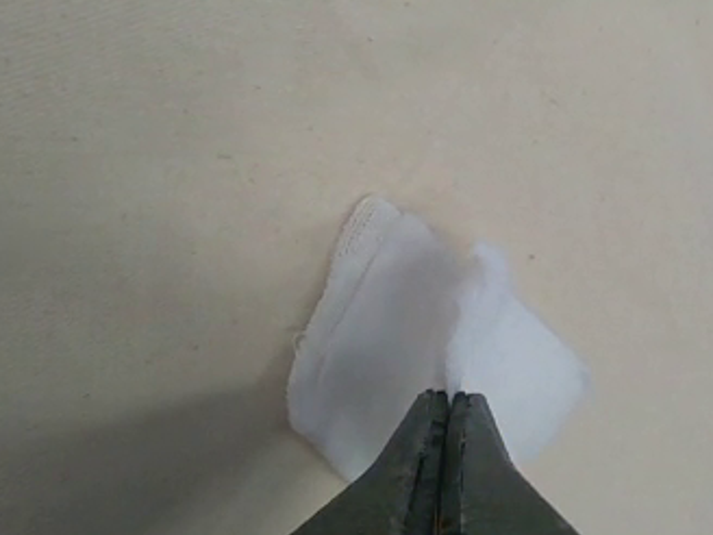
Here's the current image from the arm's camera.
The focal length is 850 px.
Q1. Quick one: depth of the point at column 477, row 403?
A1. 133mm

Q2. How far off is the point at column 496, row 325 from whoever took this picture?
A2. 192mm

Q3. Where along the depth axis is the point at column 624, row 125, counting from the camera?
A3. 220mm

